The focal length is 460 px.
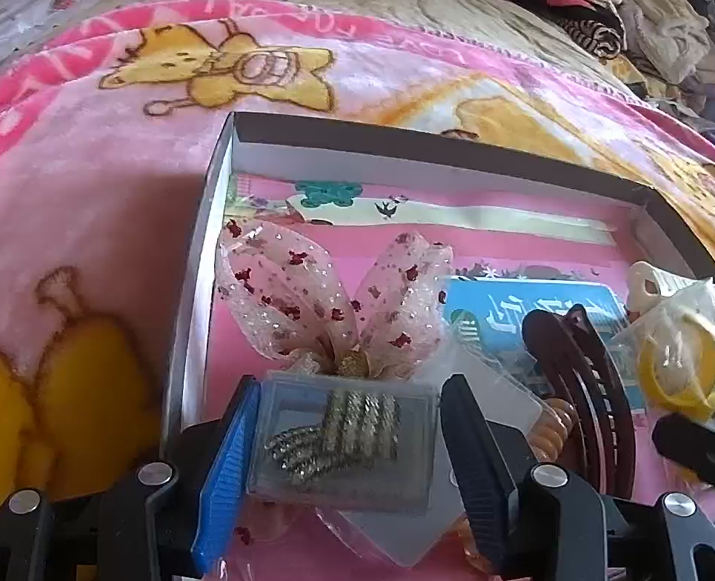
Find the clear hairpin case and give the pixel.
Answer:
(347,451)

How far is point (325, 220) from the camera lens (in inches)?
8.94

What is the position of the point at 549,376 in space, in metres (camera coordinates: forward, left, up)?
(0.171, -0.077, -0.035)

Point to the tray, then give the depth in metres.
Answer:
(424, 155), 0.250 metres

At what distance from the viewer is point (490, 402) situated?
132mm

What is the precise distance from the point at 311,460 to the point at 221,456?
0.094 feet

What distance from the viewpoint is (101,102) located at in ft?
0.90

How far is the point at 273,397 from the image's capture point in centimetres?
11.5

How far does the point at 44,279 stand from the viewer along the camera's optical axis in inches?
6.29

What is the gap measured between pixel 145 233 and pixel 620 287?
0.859ft

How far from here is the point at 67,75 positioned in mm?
301

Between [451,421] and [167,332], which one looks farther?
[167,332]

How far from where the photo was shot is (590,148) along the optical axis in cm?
40.7

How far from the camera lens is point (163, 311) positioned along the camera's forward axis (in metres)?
0.17

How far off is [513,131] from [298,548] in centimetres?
37.5

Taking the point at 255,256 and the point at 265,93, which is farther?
the point at 265,93

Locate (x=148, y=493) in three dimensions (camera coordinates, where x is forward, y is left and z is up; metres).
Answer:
(0.069, 0.037, -0.036)

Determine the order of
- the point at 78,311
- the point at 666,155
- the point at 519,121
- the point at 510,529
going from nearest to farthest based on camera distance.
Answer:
1. the point at 510,529
2. the point at 78,311
3. the point at 519,121
4. the point at 666,155

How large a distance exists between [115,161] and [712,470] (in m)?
0.31
